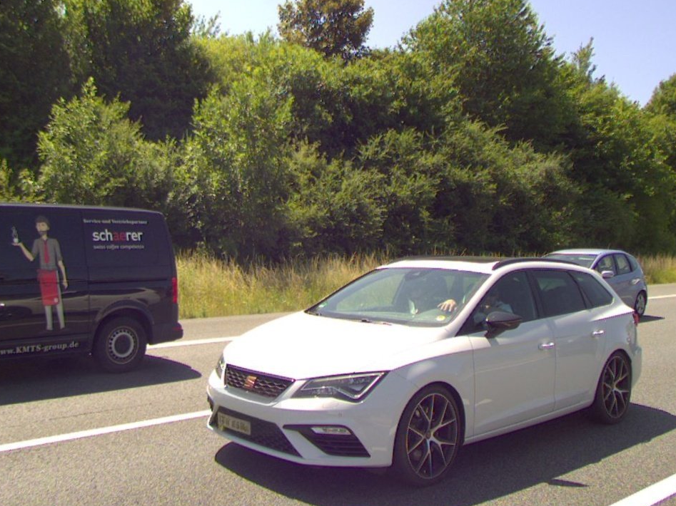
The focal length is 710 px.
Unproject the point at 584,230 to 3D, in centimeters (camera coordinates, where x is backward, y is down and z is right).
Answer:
(-3477, -103, 1151)

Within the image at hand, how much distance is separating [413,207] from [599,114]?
17799 mm

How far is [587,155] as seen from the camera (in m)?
38.4

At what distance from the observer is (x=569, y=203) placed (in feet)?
109

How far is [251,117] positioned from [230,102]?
0.91m

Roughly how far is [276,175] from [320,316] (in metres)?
15.4

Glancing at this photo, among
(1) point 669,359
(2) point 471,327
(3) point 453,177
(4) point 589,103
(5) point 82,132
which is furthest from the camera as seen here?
(4) point 589,103

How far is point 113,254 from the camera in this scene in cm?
809

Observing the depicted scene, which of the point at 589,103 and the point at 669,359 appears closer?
the point at 669,359

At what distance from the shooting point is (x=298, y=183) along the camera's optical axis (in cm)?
2400

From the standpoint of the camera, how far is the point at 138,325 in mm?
8287

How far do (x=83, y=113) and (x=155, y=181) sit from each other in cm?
324

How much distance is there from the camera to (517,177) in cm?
3024

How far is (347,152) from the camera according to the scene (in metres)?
28.0

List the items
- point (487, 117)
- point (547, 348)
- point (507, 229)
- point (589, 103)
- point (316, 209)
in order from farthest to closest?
point (589, 103) > point (487, 117) > point (507, 229) > point (316, 209) > point (547, 348)

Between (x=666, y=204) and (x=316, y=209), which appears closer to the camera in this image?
(x=316, y=209)

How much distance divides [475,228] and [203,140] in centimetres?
1267

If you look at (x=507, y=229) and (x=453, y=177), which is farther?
(x=507, y=229)

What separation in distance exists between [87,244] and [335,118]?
20739 mm

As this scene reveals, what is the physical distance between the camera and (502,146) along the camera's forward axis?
3278 centimetres

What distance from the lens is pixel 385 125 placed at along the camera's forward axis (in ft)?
99.9

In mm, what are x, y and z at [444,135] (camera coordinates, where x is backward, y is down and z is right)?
(-28756, -4517, 4165)

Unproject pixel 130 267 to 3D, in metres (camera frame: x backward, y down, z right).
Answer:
(-8.20, 0.17, -2.45)
